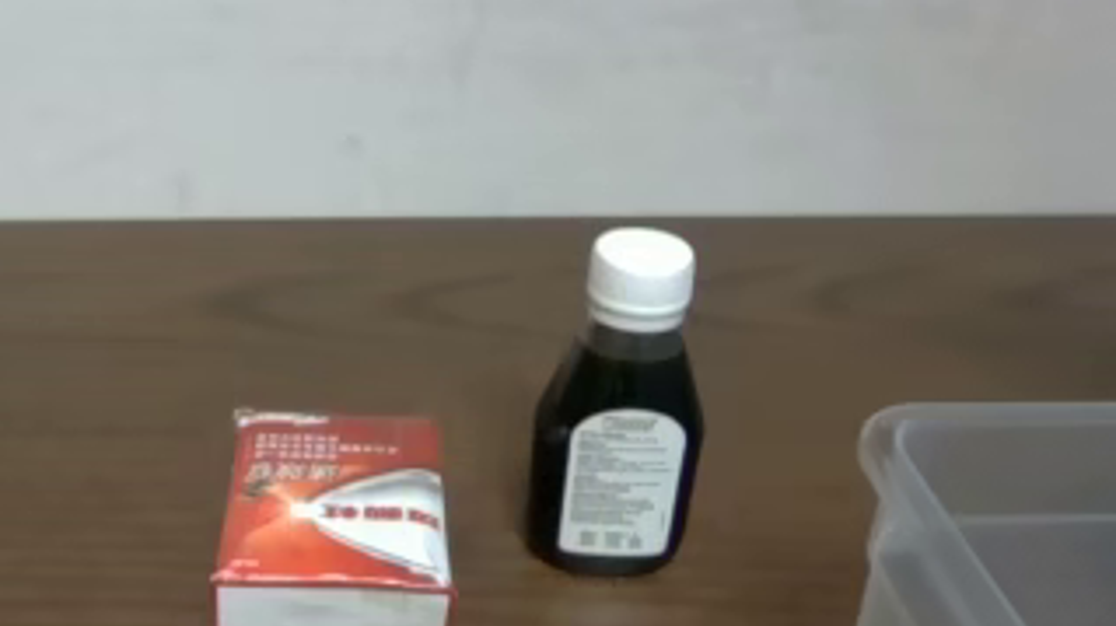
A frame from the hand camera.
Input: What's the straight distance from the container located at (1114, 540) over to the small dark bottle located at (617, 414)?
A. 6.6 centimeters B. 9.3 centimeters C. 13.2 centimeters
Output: C
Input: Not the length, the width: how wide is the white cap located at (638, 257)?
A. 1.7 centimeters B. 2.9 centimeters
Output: B
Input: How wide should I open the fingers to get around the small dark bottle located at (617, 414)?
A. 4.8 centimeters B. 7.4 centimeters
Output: A
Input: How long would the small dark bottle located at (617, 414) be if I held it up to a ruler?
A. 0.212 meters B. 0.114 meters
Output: B
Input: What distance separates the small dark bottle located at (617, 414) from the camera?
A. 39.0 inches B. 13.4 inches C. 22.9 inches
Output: B
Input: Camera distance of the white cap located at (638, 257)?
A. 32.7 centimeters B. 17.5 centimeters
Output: A
